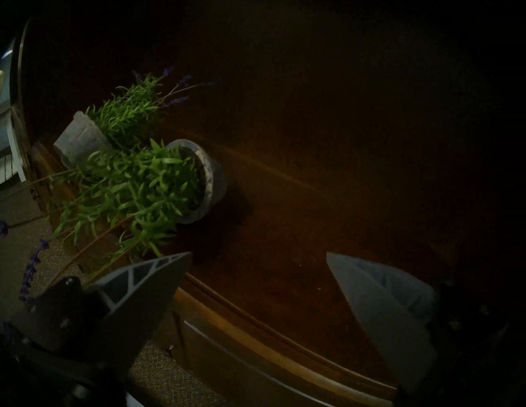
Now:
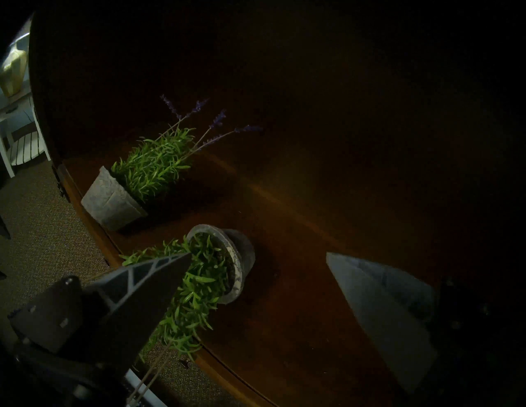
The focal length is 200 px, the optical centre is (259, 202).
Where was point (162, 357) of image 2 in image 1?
[147, 368]
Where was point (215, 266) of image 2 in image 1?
[184, 164]
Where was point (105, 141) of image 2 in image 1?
hidden
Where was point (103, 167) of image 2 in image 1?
[77, 112]
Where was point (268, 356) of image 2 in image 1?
[252, 274]
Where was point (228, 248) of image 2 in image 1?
[198, 151]
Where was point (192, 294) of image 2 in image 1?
[159, 179]
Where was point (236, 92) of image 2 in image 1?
[200, 57]
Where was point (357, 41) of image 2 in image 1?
out of view
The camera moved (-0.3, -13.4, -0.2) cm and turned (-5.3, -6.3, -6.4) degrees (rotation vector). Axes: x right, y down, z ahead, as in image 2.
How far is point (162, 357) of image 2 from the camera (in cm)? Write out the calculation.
Same point in image 1: (147, 368)
Lens distortion: too large to triangulate
Depth by eye: about 73.3 cm
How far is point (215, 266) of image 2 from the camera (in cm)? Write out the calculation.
Same point in image 1: (184, 164)
Lens distortion: small
With the camera's turn undone = (184, 164) rotated by (5.3, 6.3, 6.4) degrees = (212, 139)
Parallax in y = 139 - 266 = -127 px
Pixels from centre = 139 - 202 = -63 px
Depth = (focal length * move down - pixels from centre * move ahead) / parallax = (200 * (-13.4) - (-63) * (-0.2)) / (-127) = (-2680 - 12.6) / (-127) = -2692.6 / (-127) = 21.2 cm
